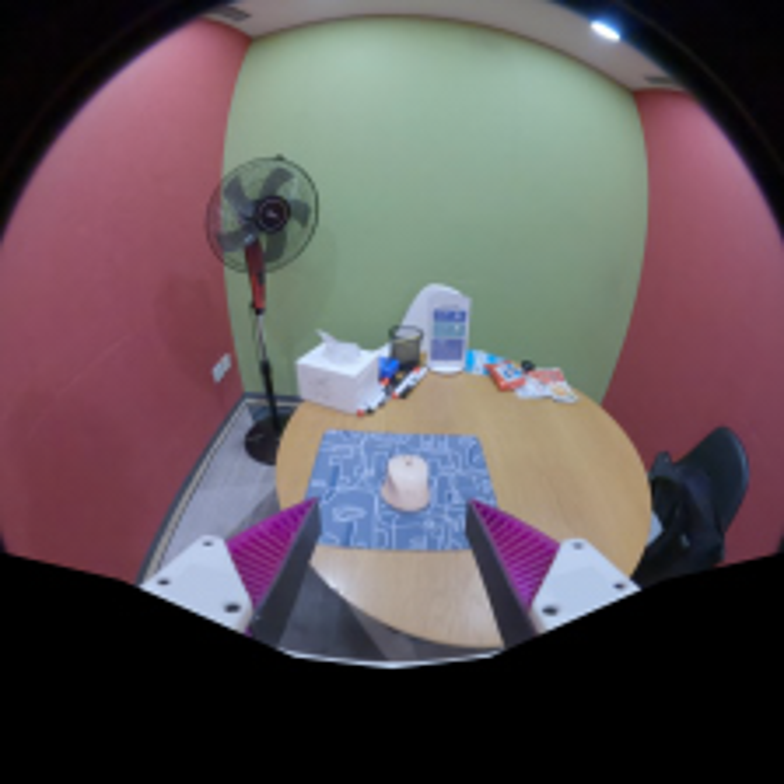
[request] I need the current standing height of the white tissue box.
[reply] It stands 3.7in high.
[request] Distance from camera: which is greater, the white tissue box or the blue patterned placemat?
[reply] My answer is the white tissue box.
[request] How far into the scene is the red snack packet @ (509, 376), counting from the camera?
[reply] The red snack packet @ (509, 376) sits about 29.8in away.
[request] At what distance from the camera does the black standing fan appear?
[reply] 32.4in or so.
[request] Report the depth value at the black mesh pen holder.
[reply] I'd say 30.0in.
